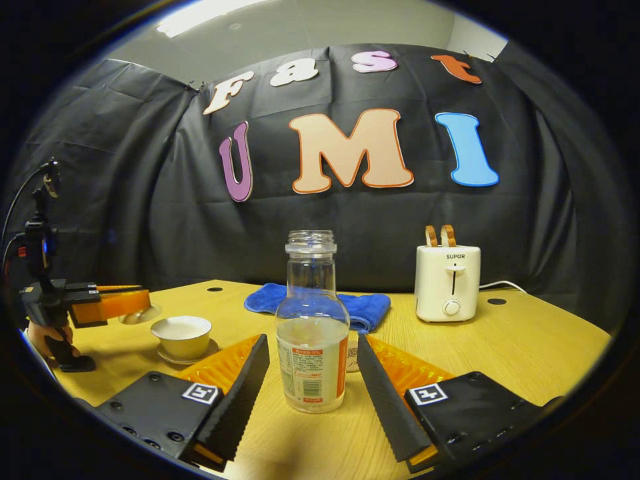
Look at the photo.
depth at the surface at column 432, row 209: 0.55 m
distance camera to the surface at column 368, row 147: 0.60 m
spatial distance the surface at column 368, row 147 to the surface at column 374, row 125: 0.10 m
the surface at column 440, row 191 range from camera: 0.54 m
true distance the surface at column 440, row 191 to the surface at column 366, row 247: 0.30 m
